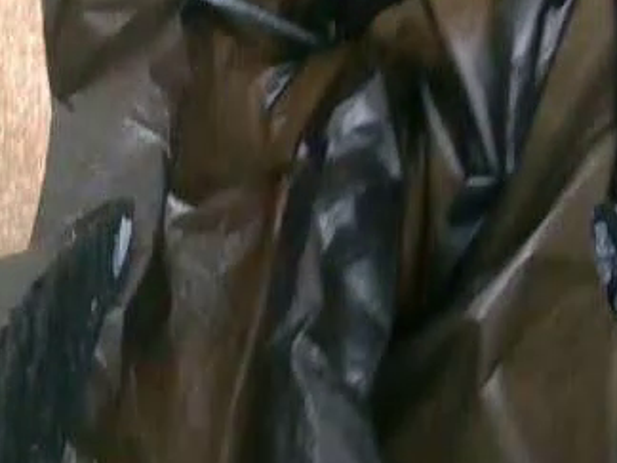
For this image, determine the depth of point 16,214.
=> I'd estimate 385 mm.
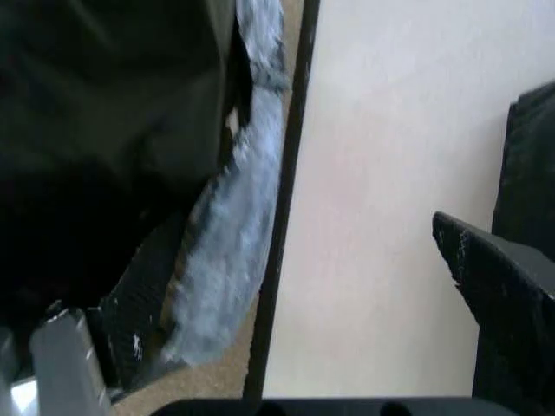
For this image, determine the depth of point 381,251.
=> I'd estimate 333 mm.
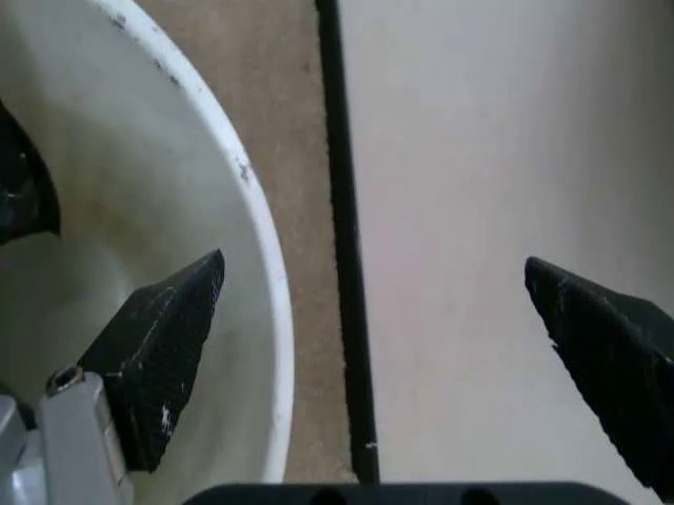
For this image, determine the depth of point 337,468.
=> I'd estimate 502 mm.
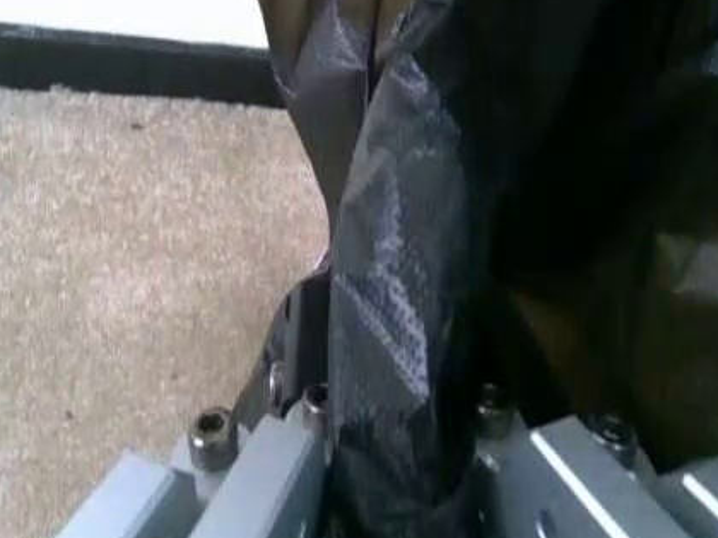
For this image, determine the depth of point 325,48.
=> I'd estimate 124 mm.
